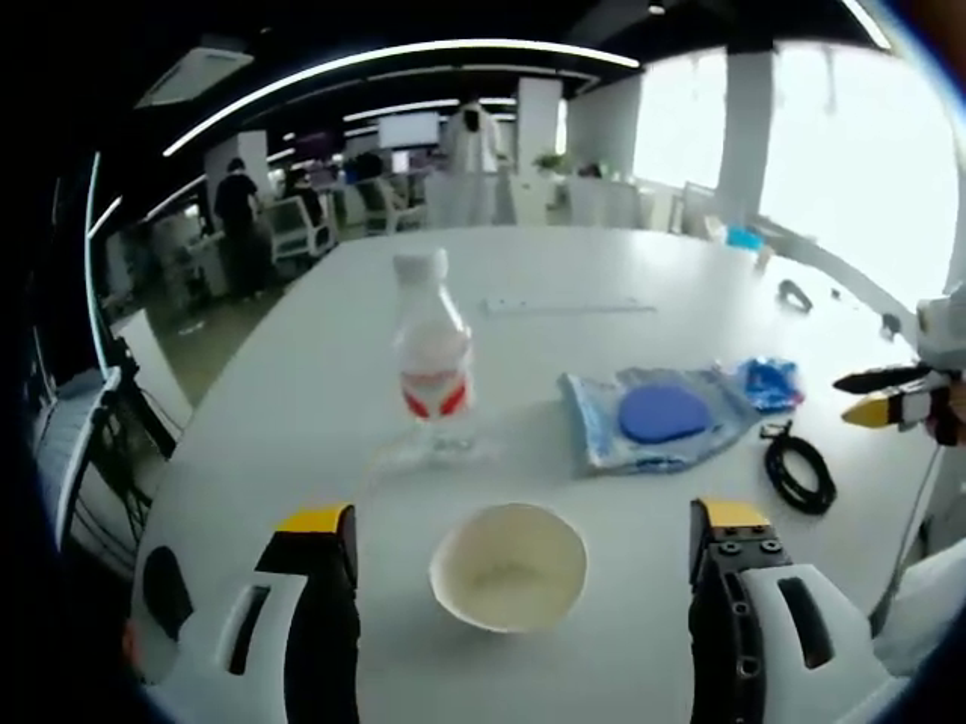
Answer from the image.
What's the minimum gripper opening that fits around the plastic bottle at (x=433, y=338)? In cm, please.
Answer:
approx. 4.9 cm
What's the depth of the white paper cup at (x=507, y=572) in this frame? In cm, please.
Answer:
approx. 17.9 cm
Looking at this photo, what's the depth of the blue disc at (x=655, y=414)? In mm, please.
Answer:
approx. 299 mm
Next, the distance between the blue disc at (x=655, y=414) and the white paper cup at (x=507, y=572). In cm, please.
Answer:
approx. 20.9 cm
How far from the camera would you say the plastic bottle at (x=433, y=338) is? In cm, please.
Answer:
approx. 19.3 cm
